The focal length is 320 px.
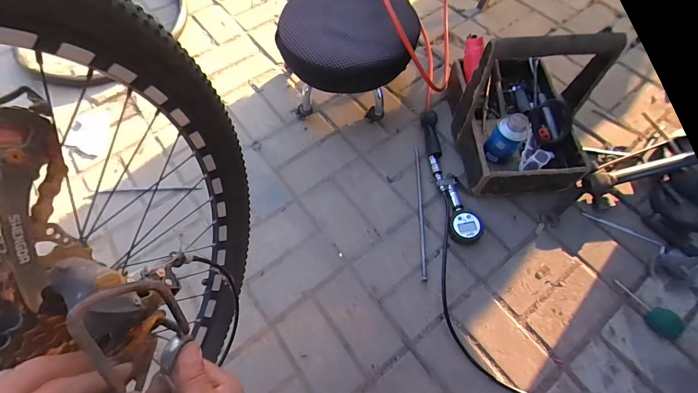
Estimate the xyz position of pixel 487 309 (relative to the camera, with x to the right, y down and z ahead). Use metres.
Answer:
(0.274, 0.223, 0.632)

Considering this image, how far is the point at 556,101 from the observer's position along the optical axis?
707 mm

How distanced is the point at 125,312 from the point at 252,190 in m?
0.582

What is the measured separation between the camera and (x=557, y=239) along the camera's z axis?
68.5 centimetres

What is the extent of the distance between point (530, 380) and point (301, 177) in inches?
24.49

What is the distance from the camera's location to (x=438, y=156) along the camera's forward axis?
764 millimetres

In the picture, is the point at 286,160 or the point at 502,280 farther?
the point at 286,160

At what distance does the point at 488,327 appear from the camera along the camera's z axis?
617 millimetres

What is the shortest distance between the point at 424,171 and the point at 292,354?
49.0cm

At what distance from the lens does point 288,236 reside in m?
0.717

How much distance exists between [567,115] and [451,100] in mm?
259

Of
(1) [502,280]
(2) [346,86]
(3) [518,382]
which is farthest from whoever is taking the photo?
(2) [346,86]

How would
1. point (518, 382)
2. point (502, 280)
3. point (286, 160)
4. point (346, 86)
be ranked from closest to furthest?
point (518, 382)
point (502, 280)
point (346, 86)
point (286, 160)

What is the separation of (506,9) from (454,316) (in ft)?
3.154

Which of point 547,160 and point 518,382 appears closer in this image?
point 518,382

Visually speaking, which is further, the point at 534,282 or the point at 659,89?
the point at 659,89

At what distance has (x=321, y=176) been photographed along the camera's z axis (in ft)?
2.532

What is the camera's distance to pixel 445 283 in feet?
2.071

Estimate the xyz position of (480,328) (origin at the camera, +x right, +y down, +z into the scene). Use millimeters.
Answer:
(256, 257, 618)

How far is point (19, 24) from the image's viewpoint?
20.0 centimetres

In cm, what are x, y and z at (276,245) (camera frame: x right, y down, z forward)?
(-16.0, 10.9, 70.6)

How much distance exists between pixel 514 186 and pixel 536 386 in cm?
38.4

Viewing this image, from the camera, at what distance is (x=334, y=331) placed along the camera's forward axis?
62.7 cm
